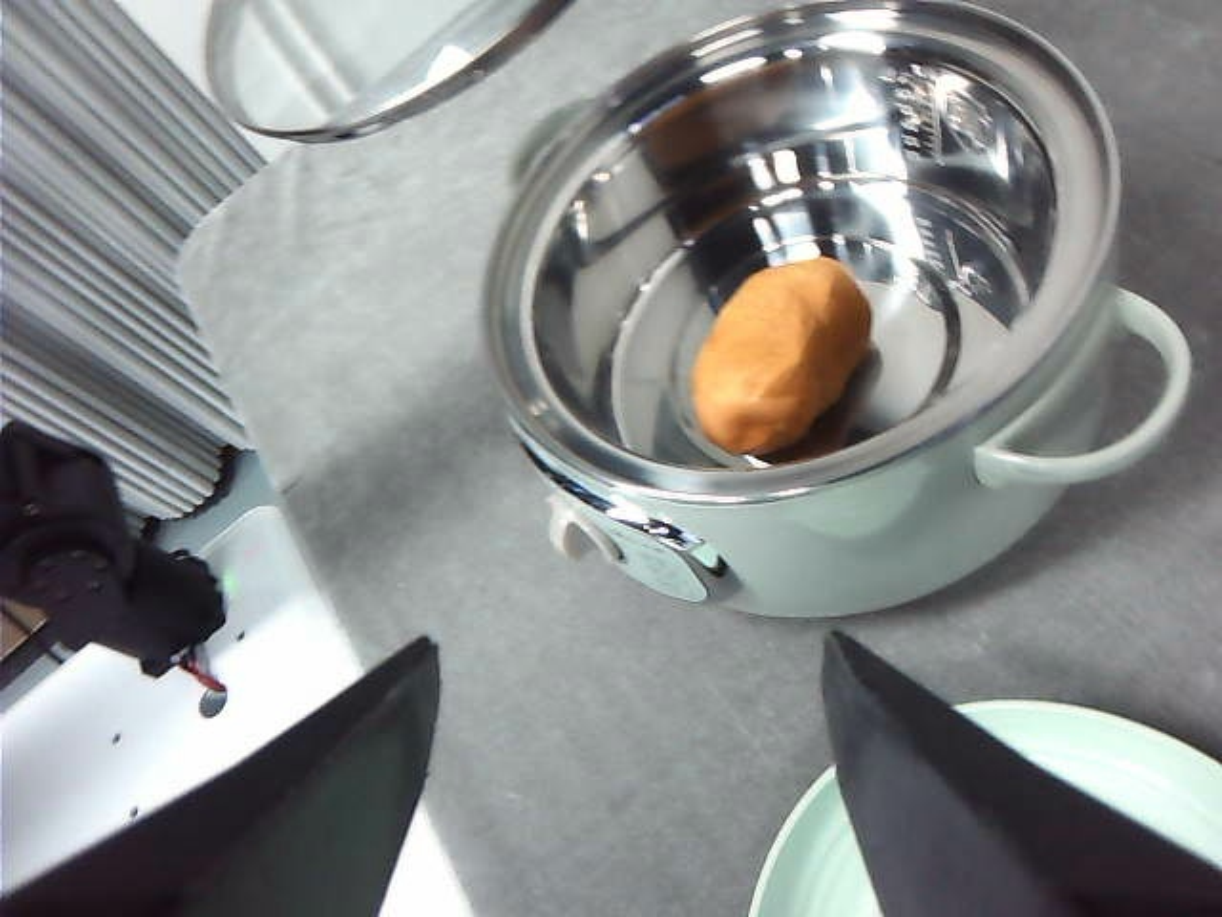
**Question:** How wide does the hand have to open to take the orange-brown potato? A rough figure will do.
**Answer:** 6 centimeters

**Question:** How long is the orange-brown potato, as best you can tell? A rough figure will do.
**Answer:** 9 centimeters

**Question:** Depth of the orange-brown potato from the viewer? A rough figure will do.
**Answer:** 34 centimeters

